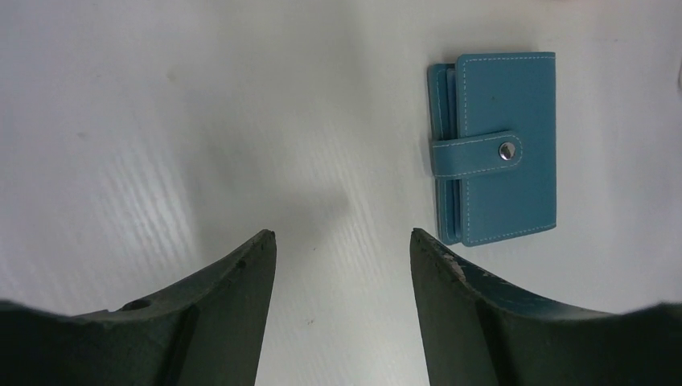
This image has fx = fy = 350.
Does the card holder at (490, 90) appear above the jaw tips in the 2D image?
yes
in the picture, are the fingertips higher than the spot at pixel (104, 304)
yes
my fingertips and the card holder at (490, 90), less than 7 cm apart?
no
